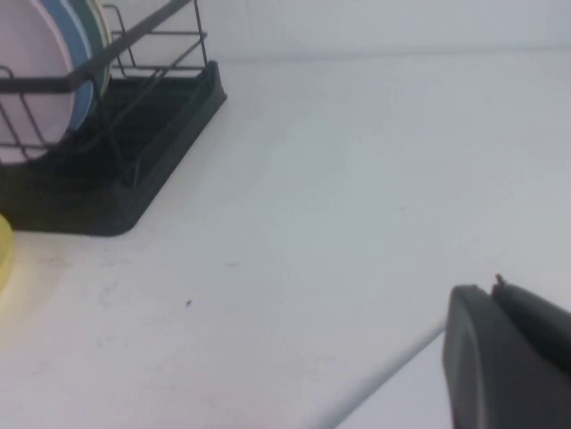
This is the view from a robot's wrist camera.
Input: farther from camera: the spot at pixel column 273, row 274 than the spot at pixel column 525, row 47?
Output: no
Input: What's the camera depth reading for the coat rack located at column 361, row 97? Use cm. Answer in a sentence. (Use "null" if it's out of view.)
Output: null
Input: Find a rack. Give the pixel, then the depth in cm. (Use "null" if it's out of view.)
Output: column 117, row 171, 43.0 cm
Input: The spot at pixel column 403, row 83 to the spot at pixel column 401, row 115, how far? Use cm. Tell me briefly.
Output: About 8.8 cm.
